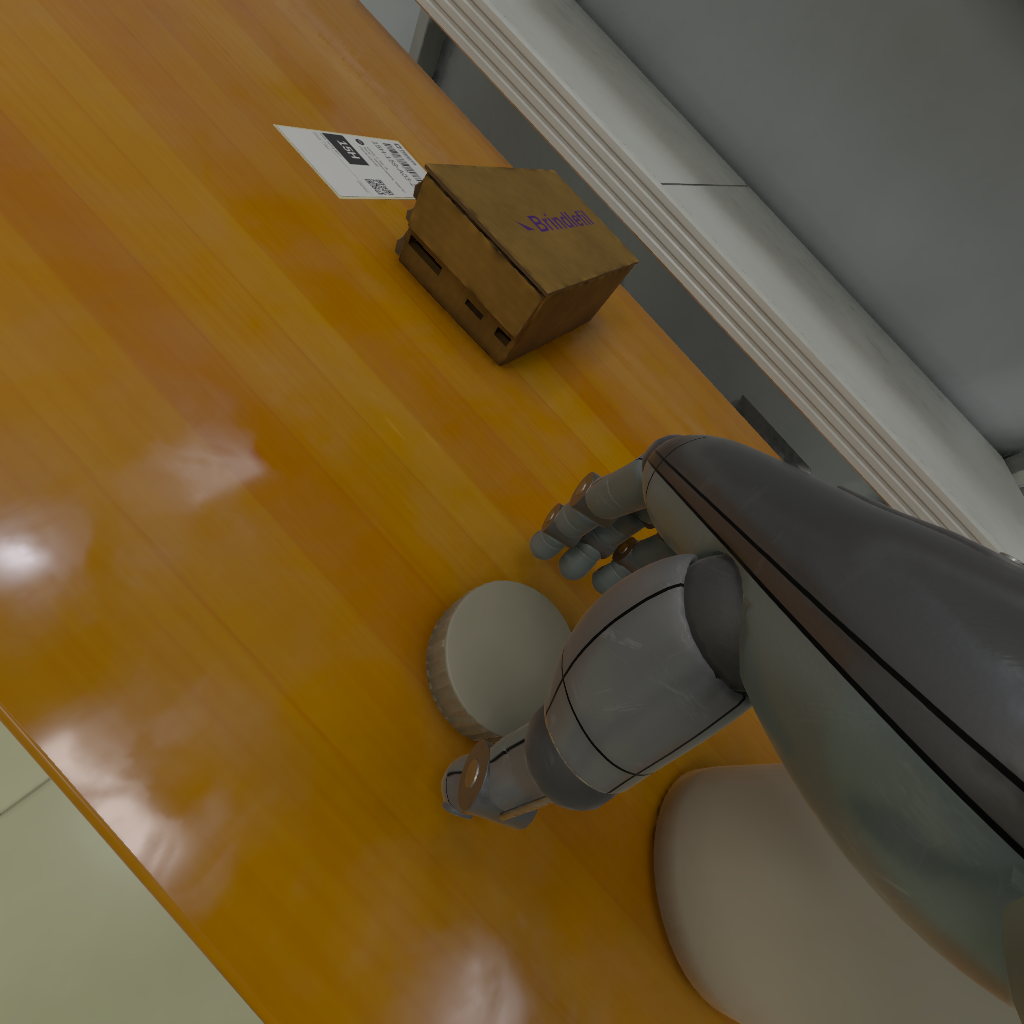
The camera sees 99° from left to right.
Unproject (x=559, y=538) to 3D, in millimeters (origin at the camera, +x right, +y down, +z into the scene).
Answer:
(24, 13, 216)

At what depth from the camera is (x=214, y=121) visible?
0.309 m

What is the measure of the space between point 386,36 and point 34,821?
3.720 feet

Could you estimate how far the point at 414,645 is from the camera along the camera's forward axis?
205 millimetres

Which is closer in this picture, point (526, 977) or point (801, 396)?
point (526, 977)

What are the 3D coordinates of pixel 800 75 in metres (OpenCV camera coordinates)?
(0.500, -0.757, 0.754)

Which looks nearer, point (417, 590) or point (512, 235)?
point (417, 590)

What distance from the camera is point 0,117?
0.226m

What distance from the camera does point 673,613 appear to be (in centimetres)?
8.2

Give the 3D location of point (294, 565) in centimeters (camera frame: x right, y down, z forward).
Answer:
(-9.8, 2.4, 19.5)

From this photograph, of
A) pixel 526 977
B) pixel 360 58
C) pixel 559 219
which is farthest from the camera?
pixel 360 58

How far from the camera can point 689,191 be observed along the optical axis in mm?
529

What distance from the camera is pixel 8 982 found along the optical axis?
20.74 inches

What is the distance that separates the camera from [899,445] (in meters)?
0.462

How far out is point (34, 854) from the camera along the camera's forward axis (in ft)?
1.903

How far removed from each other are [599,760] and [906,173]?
3.682ft

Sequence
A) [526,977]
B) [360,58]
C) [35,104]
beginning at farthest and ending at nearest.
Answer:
[360,58]
[35,104]
[526,977]

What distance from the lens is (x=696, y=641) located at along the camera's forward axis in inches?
3.19

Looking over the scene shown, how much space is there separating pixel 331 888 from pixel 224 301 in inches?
11.09

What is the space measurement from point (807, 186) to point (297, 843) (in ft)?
3.842

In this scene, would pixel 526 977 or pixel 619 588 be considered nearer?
pixel 619 588

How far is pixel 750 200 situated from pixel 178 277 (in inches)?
35.86

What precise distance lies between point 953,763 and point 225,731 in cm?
19.4
